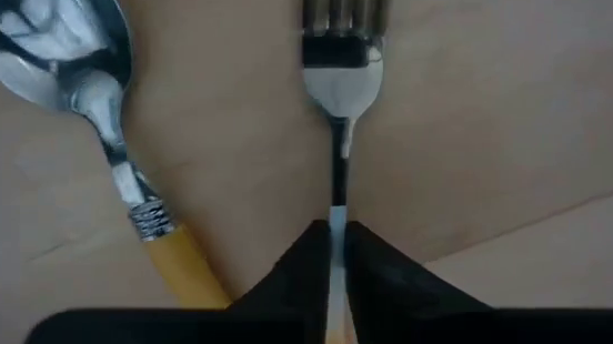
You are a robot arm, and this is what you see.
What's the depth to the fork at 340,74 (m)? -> The distance from the camera to the fork at 340,74 is 0.091 metres.
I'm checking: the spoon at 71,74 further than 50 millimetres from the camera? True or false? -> true
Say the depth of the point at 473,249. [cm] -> From the lens, the point at 473,249 is about 10.7 centimetres away.
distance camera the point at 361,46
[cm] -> From where the picture was taken, the point at 361,46 is about 8.9 centimetres away.
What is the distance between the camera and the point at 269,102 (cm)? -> From where the picture was taken, the point at 269,102 is about 9.4 centimetres away.
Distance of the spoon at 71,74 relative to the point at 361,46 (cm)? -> From the point at 361,46 to the spoon at 71,74 it is 7.2 centimetres.
